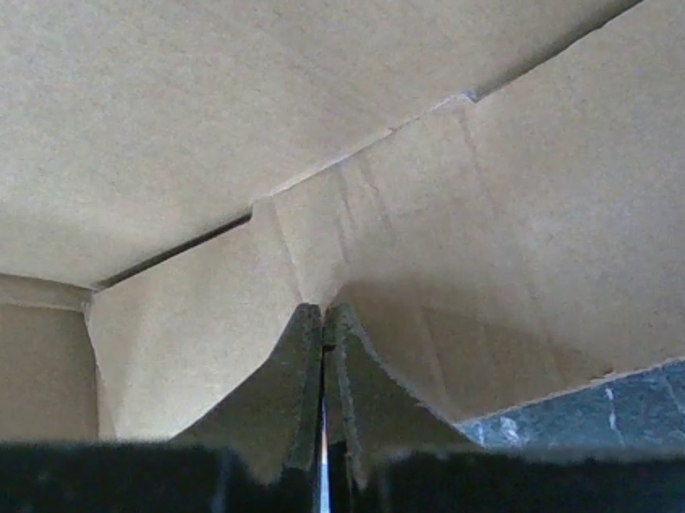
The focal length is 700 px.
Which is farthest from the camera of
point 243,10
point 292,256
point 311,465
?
point 292,256

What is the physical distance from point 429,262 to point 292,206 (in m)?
0.036

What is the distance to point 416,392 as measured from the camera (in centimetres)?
13.7

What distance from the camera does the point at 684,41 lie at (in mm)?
109

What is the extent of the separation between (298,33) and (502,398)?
7.4 cm

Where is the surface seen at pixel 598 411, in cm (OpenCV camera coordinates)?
(4.7, 2.9, 13.0)

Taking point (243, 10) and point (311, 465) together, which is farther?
point (243, 10)

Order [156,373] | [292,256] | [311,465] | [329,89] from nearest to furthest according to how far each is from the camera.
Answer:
[311,465]
[329,89]
[292,256]
[156,373]

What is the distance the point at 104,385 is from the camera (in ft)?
0.610

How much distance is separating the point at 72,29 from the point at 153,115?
1.00 inches

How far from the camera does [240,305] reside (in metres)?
0.163

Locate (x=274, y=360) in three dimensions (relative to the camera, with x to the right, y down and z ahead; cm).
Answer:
(-1.1, 1.6, 11.0)

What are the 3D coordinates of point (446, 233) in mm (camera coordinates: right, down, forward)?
(20, -4, 134)

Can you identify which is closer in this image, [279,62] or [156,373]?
[279,62]

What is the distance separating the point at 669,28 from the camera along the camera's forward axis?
4.31 inches

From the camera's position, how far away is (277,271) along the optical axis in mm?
157

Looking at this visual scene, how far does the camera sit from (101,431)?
18.4 cm

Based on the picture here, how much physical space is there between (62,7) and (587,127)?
83 mm

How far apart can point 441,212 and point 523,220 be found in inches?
0.64

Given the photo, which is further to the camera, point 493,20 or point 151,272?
point 151,272

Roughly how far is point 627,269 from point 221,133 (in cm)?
7.4

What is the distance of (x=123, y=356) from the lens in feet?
0.600

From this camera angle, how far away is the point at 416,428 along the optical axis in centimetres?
8.4
